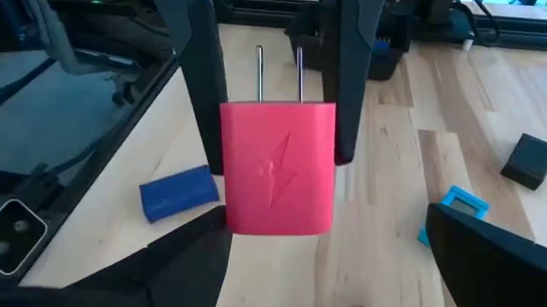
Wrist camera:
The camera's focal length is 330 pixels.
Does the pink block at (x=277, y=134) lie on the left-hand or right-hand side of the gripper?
Left, that's it.
